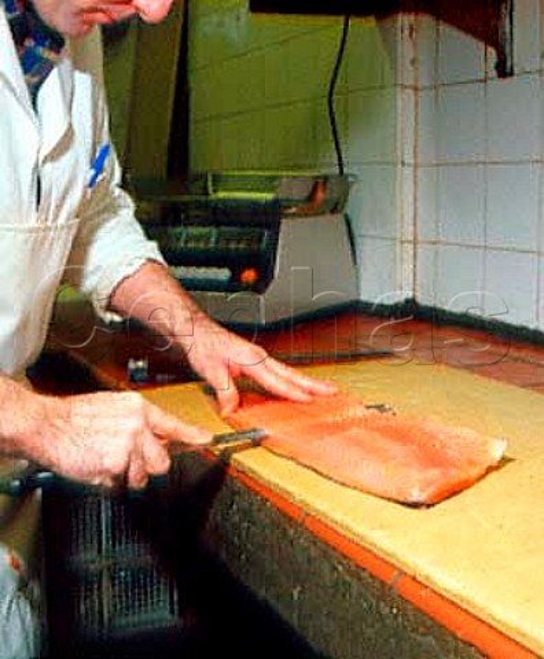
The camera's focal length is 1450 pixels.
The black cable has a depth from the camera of 2.58 metres.
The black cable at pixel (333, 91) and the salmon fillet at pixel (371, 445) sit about 1.14 metres from each other.
